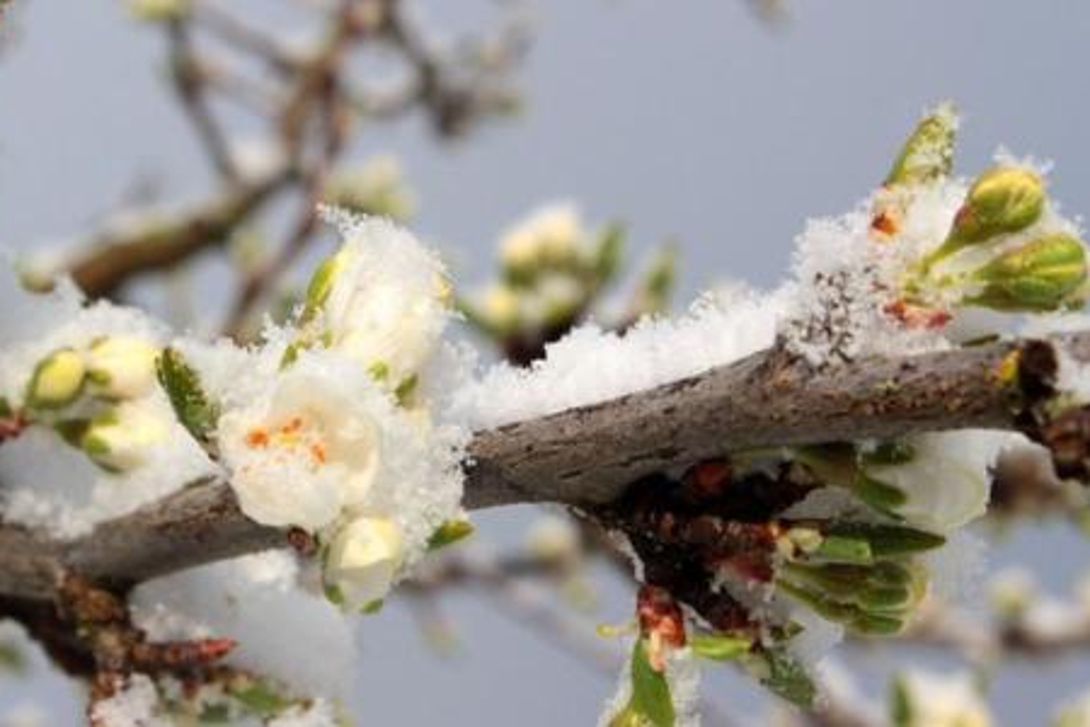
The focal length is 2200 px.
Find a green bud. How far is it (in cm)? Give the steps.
Position in the image: (1035, 277)
Opposite edges: (967, 299), (1086, 262)
Span in the image = √((1086 − 967)² + (299 − 262)²) = 125 px
Real span ≈ 1.2 cm
Depth = focal length × real span / span in the image = 2200 × 1.2 / 125 = 21.1 cm
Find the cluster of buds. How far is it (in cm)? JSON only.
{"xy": [1008, 250], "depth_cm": 22.2}
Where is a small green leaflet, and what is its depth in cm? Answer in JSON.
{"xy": [187, 396], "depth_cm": 21.9}
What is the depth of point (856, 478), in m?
0.22
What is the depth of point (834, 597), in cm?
23.4
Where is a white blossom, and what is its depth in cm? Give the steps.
Position in the image: (381, 299)
Opposite edges: (359, 219), (405, 381)
Span in the image = √((405 − 359)² + (381 − 219)²) = 168 px
Real span ≈ 1.8 cm
Depth = focal length × real span / span in the image = 2200 × 1.8 / 168 = 23.6 cm
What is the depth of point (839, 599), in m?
0.23
